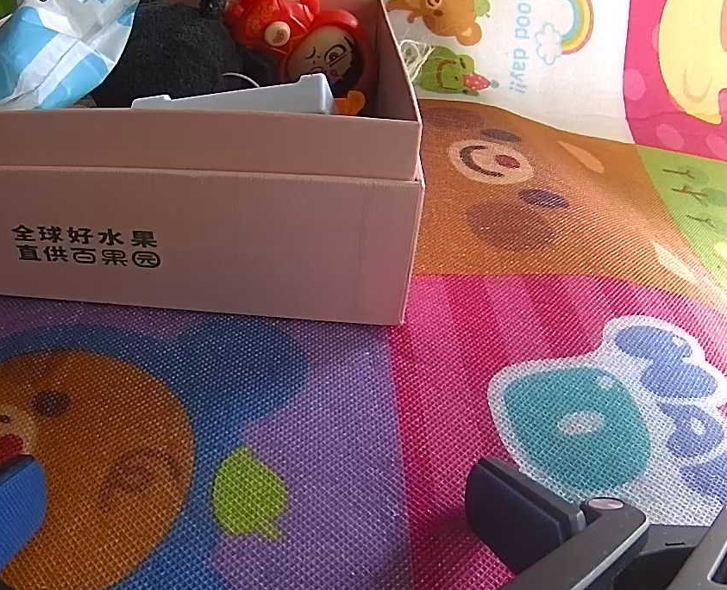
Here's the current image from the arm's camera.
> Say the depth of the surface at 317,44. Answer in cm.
about 29.5 cm
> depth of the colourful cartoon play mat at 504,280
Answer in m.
about 0.231 m
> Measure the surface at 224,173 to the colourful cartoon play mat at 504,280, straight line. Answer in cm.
about 11.0 cm
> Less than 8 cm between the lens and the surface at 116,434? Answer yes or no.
no
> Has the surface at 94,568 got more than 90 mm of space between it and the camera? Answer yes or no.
yes
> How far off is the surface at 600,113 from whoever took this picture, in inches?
about 16.6 in
